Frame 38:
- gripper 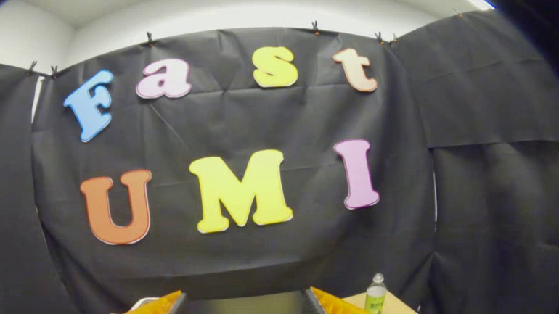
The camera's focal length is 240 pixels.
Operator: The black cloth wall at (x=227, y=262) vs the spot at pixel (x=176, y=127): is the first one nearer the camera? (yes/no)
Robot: Yes.
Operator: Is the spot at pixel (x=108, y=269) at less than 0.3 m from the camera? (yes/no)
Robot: No.
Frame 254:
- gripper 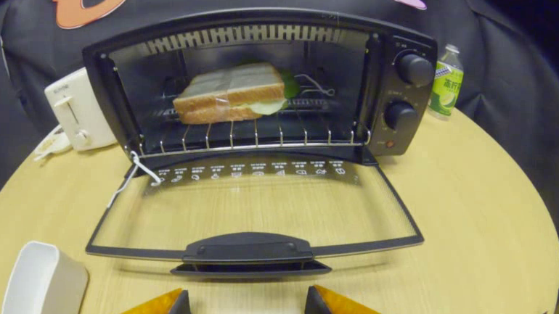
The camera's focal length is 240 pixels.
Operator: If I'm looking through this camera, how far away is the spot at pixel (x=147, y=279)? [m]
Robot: Roughly 0.142 m.
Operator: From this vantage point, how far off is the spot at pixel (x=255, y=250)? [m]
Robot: Roughly 0.140 m.
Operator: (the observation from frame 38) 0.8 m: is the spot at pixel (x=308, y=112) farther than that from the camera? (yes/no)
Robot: Yes.
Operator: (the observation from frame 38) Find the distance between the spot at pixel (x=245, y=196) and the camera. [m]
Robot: Roughly 0.831 m.
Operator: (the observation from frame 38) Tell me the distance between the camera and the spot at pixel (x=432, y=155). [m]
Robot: Roughly 1.011 m.
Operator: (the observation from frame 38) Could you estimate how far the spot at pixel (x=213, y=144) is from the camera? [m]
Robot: Roughly 0.871 m.
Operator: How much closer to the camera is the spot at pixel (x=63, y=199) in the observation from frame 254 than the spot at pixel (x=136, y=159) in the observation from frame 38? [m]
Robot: 0.578 m.
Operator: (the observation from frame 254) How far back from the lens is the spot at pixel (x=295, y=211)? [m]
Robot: Roughly 0.222 m.
